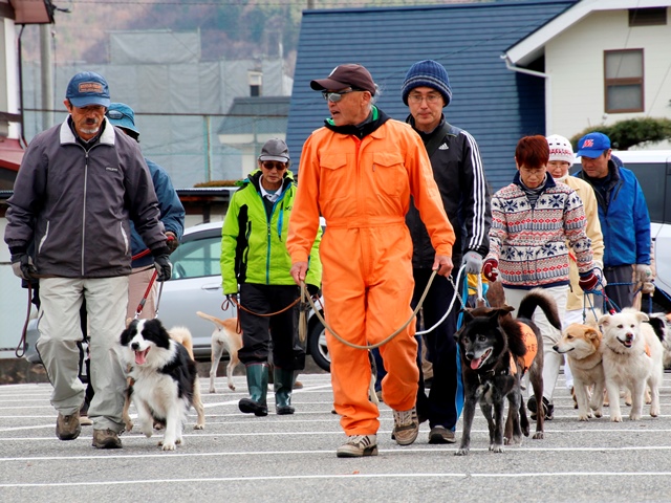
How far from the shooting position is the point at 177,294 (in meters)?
30.9

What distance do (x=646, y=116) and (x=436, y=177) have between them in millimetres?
38403

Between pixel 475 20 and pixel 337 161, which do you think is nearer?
pixel 337 161

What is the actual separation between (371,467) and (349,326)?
53.0 inches

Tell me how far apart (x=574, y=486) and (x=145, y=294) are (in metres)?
6.74

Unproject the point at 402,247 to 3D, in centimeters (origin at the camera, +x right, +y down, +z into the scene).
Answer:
(37, -2, 1410)

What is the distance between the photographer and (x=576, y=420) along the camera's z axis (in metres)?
18.5

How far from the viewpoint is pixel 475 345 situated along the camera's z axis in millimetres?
14320

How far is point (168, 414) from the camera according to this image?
16.2 metres

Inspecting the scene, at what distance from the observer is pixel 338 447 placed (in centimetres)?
1503

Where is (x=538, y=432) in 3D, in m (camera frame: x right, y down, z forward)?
(1.29, 1.15, 16.03)

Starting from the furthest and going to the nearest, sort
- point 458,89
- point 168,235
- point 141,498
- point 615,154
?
1. point 458,89
2. point 615,154
3. point 168,235
4. point 141,498

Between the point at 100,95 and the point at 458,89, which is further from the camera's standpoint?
the point at 458,89

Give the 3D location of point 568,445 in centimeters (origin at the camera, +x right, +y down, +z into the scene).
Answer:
(138, 115, 1491)

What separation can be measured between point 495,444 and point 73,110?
11.9ft

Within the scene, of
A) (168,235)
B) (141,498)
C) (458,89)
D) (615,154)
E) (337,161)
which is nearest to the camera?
(141,498)

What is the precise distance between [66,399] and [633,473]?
5.06 meters

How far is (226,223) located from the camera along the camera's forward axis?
20.9 meters

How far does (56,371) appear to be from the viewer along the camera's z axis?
15922mm

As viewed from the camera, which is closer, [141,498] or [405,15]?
[141,498]

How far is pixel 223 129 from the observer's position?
242 feet

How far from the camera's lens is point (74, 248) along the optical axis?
15.8 m

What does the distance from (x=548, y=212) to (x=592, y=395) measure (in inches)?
83.9
